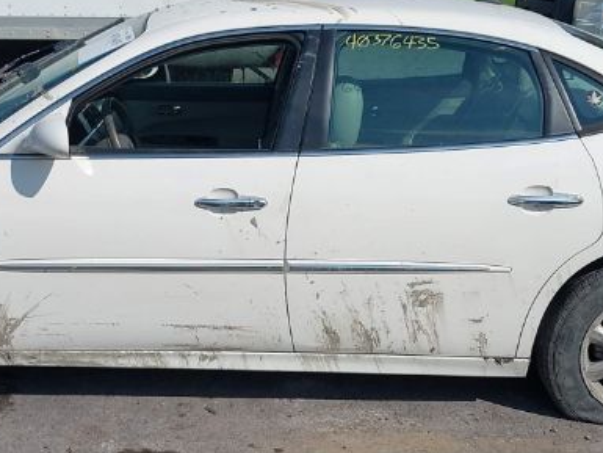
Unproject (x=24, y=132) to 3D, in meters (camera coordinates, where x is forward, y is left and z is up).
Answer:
(3.97, 1.02, 0.35)

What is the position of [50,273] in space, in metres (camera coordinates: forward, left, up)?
(4.01, 0.93, -0.17)

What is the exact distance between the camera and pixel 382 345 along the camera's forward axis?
4.12 metres

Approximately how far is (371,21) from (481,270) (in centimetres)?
103

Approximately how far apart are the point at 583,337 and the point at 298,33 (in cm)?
156

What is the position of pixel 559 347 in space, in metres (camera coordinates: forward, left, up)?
(4.14, -0.97, -0.45)

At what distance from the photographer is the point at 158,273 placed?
4.00 metres

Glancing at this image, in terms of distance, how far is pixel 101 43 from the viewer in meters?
4.40

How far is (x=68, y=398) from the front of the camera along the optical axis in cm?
441

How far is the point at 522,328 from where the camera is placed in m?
4.13

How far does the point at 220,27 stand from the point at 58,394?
1633 mm

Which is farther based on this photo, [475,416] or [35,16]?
[35,16]

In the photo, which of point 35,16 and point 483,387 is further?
point 35,16

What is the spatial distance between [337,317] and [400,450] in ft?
1.77

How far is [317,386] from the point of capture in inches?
181

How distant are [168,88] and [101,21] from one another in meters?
4.11

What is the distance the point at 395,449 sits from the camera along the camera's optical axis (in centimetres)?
407

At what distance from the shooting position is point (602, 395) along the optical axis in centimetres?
420

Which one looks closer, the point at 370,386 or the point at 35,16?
the point at 370,386

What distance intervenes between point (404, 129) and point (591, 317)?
0.98 meters

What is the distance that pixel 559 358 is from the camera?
4158mm
